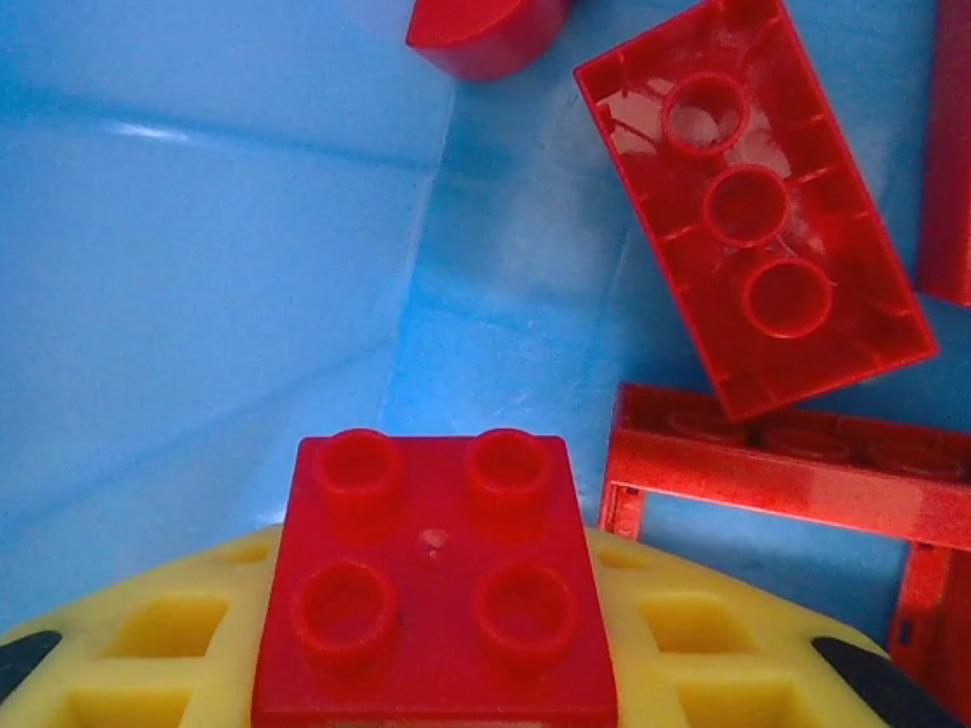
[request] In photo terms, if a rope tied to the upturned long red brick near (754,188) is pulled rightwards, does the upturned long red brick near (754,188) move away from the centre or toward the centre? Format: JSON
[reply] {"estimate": "away from the centre"}
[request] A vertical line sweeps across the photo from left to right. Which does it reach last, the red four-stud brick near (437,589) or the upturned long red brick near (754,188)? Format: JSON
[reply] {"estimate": "the upturned long red brick"}
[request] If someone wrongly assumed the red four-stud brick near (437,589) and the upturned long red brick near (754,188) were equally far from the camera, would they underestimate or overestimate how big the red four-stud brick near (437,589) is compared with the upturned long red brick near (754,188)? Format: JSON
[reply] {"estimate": "overestimate"}
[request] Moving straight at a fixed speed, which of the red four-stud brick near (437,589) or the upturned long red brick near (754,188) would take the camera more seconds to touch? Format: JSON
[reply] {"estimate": "the upturned long red brick"}
